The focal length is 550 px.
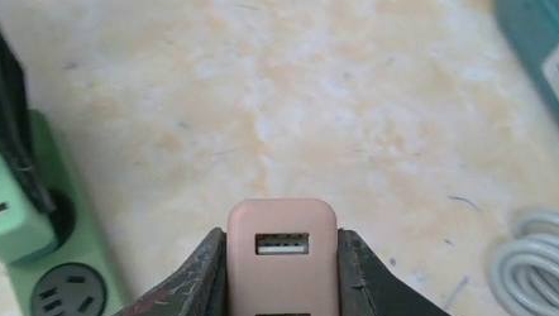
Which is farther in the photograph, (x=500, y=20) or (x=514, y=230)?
(x=500, y=20)

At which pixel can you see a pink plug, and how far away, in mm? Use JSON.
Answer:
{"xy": [281, 287], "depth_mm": 120}

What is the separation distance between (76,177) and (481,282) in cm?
23.4

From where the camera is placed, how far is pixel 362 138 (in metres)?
0.337

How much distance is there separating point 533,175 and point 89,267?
0.261 meters

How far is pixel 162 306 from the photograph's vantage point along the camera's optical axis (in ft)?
0.300

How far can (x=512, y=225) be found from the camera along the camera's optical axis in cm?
31.8

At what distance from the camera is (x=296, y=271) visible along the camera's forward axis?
121 millimetres

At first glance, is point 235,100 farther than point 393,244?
Yes

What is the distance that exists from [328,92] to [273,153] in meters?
0.054

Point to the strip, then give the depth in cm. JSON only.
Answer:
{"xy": [66, 282], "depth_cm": 27.3}

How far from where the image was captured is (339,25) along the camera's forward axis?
36.8 cm

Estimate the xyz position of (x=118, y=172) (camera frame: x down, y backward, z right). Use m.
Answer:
(0.009, -0.327, -0.095)

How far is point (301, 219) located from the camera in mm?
124

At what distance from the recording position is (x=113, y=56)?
356mm

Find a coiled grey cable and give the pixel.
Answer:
[553, 268]

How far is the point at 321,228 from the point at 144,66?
26.1 cm

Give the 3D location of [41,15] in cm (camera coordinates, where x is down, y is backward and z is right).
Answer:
(-9.3, -36.7, -15.6)

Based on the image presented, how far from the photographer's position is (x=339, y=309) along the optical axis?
0.120 m

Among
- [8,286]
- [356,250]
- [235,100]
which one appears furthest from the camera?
[235,100]
